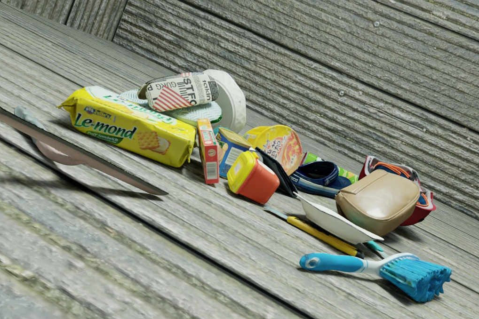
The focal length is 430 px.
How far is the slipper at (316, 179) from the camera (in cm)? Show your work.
Edge pixels: (291, 179), (349, 179)
Actual span parallel to the image plane ≈ 16.3 cm
Span in pixels = 349 - 291 = 58 px
Distance = focal length · actual span / span in pixels = 430 · 16.3 / 58 = 120.8 cm
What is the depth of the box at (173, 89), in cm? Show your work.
Edge pixels: (138, 98), (216, 82)
Actual span parallel to the image plane ≈ 16.7 cm
Span in pixels = √((216 - 138)² + (98 - 82)²) = 80 px
Distance = focal length · actual span / span in pixels = 430 · 16.7 / 80 = 89.8 cm
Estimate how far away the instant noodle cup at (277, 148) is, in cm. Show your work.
Edge pixels: (249, 130), (297, 168)
Actual span parallel to the image plane ≈ 15.8 cm
Span in pixels = √((297 - 249)² + (168 - 130)²) = 61 px
Distance = focal length · actual span / span in pixels = 430 · 15.8 / 61 = 111.4 cm
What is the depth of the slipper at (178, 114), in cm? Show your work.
Edge pixels: (120, 94), (221, 110)
Actual span parallel to the image plane ≈ 22.7 cm
Span in pixels = √((221 - 120)² + (110 - 94)²) = 102 px
Distance = focal length · actual span / span in pixels = 430 · 22.7 / 102 = 95.7 cm
